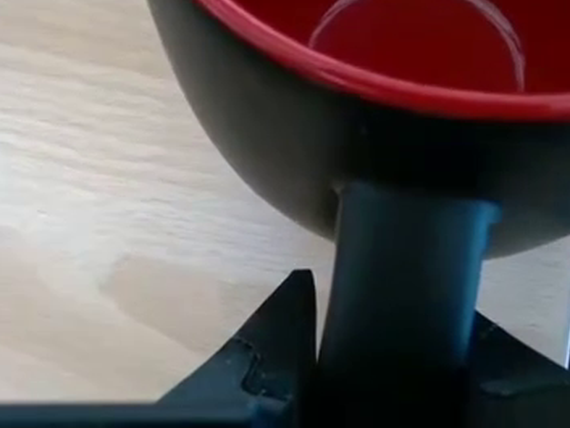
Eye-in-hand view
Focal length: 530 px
How far is the surface at 175,344 from me, looking through this camera, in inches? Answer in JSON.
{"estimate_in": 12.3}
What is the depth value of the surface at 278,320, in inches? Answer in JSON.
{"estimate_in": 3.1}
the surface at 173,262 further than 5.5 inches from cam
Answer in JSON.
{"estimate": true}
